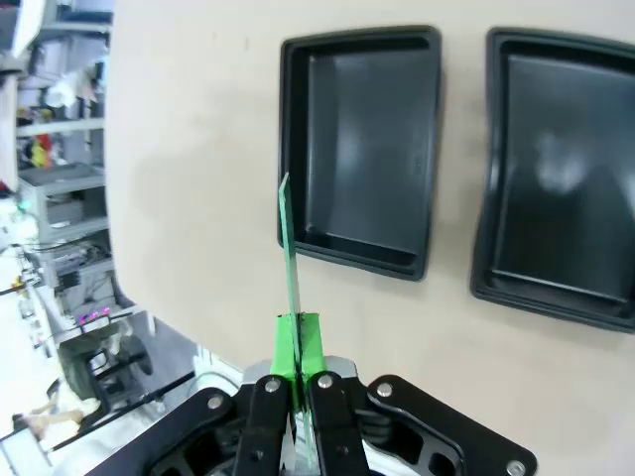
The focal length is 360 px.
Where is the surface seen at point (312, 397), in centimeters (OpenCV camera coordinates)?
(-0.2, 4.4, 9.7)

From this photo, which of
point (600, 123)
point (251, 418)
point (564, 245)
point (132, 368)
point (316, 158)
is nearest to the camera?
point (251, 418)

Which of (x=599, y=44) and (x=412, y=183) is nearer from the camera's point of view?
(x=599, y=44)

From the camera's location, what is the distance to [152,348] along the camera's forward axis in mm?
2594

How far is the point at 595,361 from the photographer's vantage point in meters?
0.217

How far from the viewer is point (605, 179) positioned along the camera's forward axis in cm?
19.0

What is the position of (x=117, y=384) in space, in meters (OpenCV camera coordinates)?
(-1.915, 1.320, 2.868)

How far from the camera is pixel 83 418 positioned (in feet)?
6.909

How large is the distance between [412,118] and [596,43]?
0.509ft

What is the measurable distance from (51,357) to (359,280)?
2317 mm

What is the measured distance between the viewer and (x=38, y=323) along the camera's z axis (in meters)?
1.727

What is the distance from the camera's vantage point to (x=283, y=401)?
0.094 meters

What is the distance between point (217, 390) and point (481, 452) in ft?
0.251

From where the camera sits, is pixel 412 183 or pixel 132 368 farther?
pixel 132 368

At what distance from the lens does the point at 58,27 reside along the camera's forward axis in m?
1.097

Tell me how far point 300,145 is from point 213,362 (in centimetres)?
60.9

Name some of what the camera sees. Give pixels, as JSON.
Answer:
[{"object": "BCB", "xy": [289, 253]}]

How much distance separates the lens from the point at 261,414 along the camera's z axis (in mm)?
89
